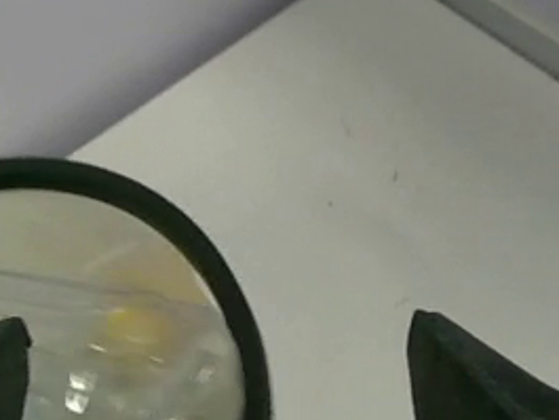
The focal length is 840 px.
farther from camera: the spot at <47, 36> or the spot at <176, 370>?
The spot at <47, 36> is deeper.

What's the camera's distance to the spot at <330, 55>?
The camera is 24.8 in from the spot at <330, 55>.

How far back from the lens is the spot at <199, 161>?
Roughly 23.2 in.

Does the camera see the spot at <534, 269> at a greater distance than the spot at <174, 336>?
yep

